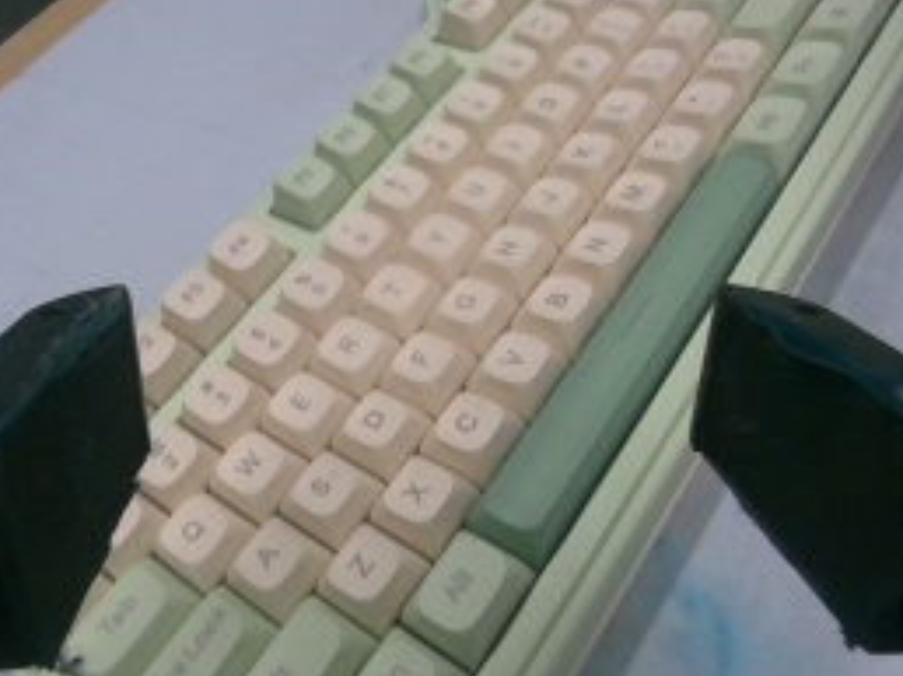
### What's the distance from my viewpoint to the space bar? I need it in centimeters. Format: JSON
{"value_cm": 15}

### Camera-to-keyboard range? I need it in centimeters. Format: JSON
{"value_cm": 18}

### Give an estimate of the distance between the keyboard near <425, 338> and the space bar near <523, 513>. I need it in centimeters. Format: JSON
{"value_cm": 5}

